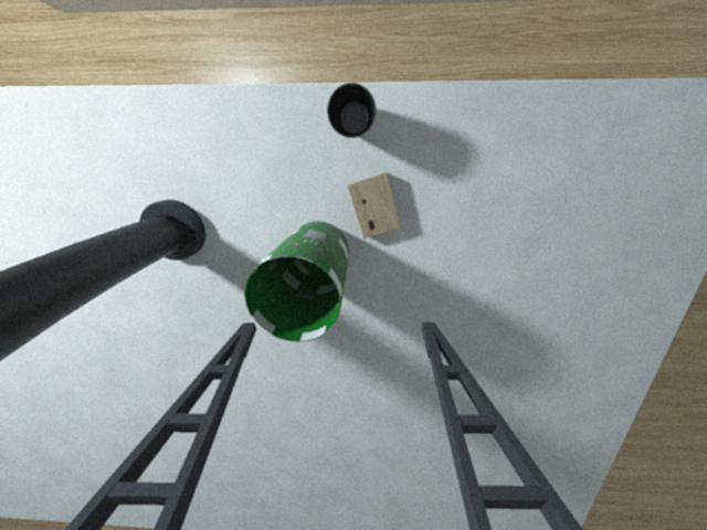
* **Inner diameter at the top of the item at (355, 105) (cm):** 4.9
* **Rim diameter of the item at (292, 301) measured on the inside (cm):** 9.5
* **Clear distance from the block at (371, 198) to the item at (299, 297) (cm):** 2.7
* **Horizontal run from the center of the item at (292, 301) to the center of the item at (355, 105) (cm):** 18.7
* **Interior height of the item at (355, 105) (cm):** 6.4
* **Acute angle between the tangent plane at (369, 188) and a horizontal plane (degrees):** 0
